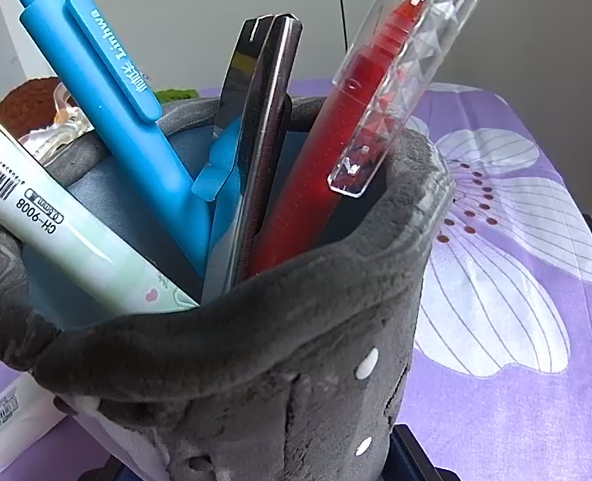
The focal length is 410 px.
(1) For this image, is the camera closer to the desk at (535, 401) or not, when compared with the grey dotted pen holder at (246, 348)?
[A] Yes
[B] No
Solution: B
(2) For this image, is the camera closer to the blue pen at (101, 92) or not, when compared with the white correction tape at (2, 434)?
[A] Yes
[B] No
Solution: A
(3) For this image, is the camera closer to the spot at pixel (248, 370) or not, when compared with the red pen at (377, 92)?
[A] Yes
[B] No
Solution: A
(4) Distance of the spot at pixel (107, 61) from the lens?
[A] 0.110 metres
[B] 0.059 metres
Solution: B
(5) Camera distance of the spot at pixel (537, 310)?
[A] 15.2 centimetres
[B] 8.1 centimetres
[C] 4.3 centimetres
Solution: A
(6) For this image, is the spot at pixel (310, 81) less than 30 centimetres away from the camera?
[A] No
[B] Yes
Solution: A
